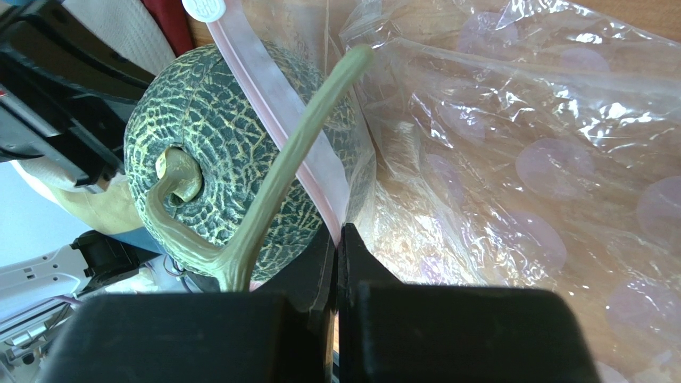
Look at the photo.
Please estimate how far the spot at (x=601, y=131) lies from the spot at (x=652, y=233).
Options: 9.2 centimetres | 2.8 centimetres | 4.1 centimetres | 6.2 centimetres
4.1 centimetres
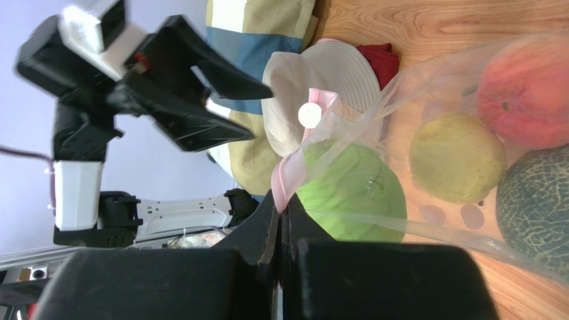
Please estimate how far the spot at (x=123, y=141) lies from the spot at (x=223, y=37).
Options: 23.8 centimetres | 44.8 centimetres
44.8 centimetres
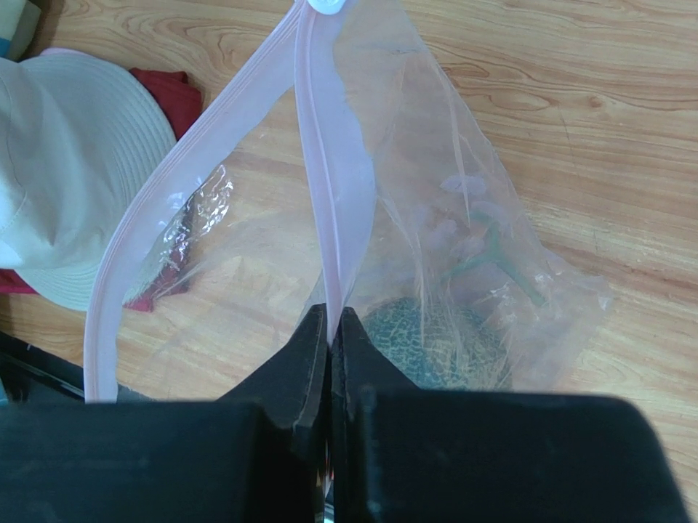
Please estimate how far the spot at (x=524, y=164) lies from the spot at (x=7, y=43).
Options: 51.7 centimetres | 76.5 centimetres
51.7 centimetres
